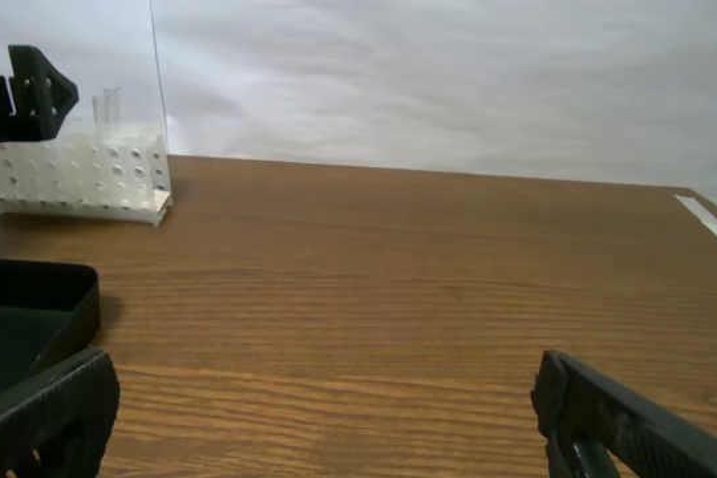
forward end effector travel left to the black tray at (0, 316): 19.0 cm
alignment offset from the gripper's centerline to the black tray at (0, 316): 25.6 cm left / 13.6 cm down
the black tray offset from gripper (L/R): 25.6 cm left
